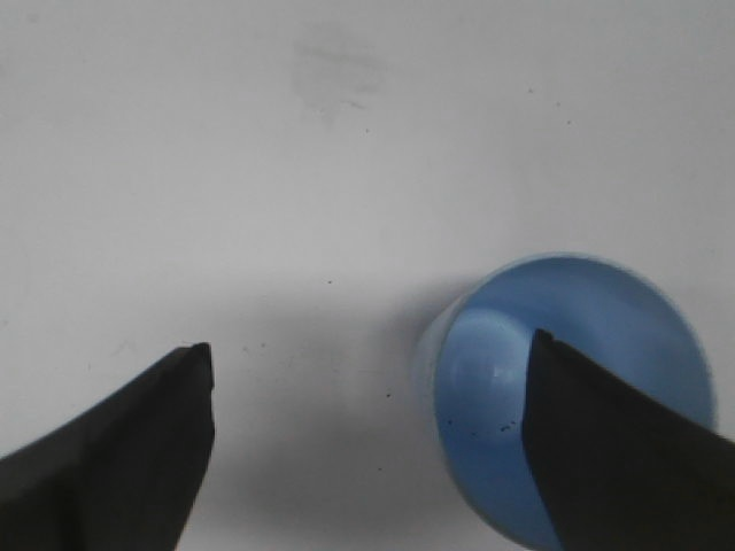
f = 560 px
From the camera's viewpoint, is the point at x=647, y=98 closer in than the point at x=289, y=371?
a: No
b: Yes
-> a
What's the distance to the point at x=308, y=266 from the camera position?
a: 22.2cm
b: 36.2cm
c: 13.6cm
d: 8.3cm
-> a
Not the pixel distance, the real one: how far is the point at x=647, y=98 from the point at x=240, y=364?
a: 34.8cm
b: 12.2cm
c: 58.6cm
d: 20.6cm
-> d
